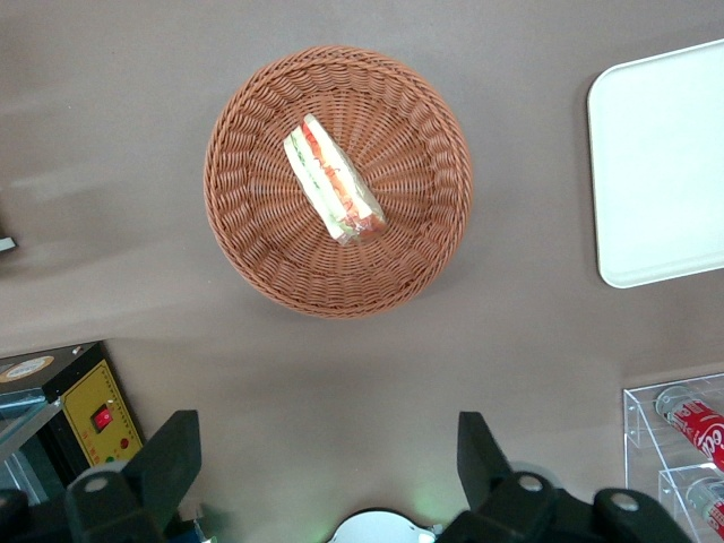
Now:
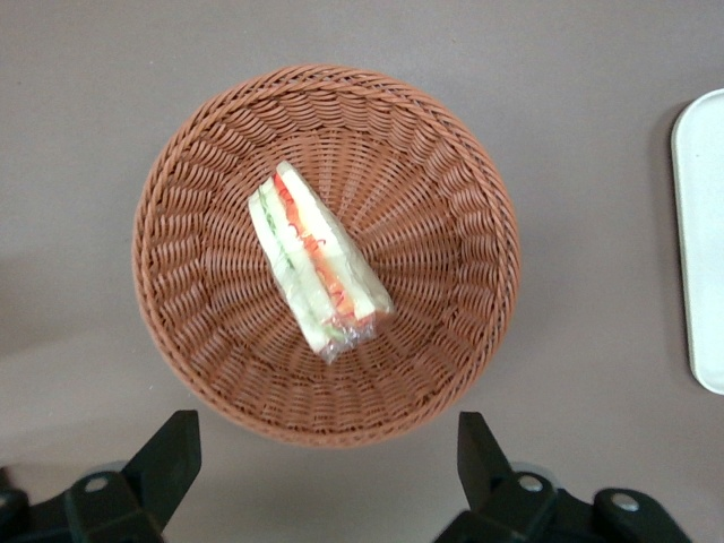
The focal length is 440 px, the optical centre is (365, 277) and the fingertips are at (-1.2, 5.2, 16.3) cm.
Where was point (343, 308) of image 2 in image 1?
[351, 212]
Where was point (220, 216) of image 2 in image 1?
[261, 154]
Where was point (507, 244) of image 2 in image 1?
[463, 175]
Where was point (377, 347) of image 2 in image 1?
[373, 251]
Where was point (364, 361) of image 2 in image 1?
[364, 261]
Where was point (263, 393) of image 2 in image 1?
[292, 282]
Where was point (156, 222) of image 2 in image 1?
[220, 157]
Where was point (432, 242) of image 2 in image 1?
[413, 174]
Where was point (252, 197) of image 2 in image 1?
[286, 139]
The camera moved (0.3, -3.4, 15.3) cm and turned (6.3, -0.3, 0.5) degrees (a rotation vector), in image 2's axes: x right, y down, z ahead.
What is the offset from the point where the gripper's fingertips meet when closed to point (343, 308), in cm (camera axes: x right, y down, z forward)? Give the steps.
Match in image 1: (351, 212)
Lens distortion: small
Without the rotation = (351, 212) rotated by (-6.3, 0.3, -0.5) degrees = (353, 261)
Disparity in y = 261 - 308 = -47 px
Pixels from centre = 261 - 277 = -16 px
Depth = (focal length * move down - pixels from centre * move ahead) / disparity = (440 * (-3.4) - (-16) * 15.3) / (-47) = (-1496 - (-244.8)) / (-47) = -1251.2 / (-47) = 26.6 cm
Right of the camera = (x - centre x) * depth / focal length = (343 - 365) * 26.6 / 440 = -1.3 cm
Down from the camera = (y - centre y) * depth / focal length = (308 - 277) * 26.6 / 440 = 1.9 cm
Offset = (right, down, depth) - fingertips = (-1.3, 1.9, 26.6) - (-1.2, 5.2, 16.3) = (-0.1, -3.3, 10.3) cm
Between the fingers? no
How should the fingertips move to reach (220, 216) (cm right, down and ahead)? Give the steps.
Match in image 1: (261, 154)
Lens distortion: small
Without the rotation = (261, 154) rotated by (-6.3, 0.3, -0.5) degrees = (265, 206)
Disparity in x = 265 - 220 = 45 px
Pixels from centre = 265 - 365 = -100 px
Depth = (focal length * move right - pixels from centre * move ahead) / disparity = (440 * 0.3 - (-100) * 15.3) / 45 = (132 - (-1530)) / 45 = 1662 / 45 = 36.9 cm
Right of the camera = (x - centre x) * depth / focal length = (220 - 365) * 36.9 / 440 = -12.2 cm
Down from the camera = (y - centre y) * depth / focal length = (216 - 277) * 36.9 / 440 = -5.1 cm
Offset = (right, down, depth) - fingertips = (-12.2, -5.1, 36.9) - (-1.2, 5.2, 16.3) = (-11.0, -10.3, 20.6) cm
Between the fingers? no
